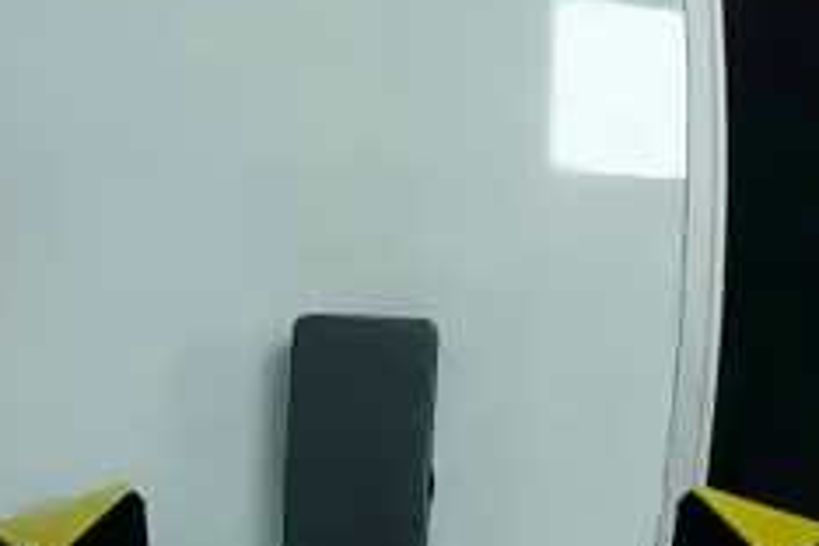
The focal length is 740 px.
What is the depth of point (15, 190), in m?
0.282
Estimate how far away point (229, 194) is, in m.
0.282
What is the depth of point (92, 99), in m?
0.287
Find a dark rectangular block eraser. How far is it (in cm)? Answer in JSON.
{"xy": [365, 372], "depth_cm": 23.9}
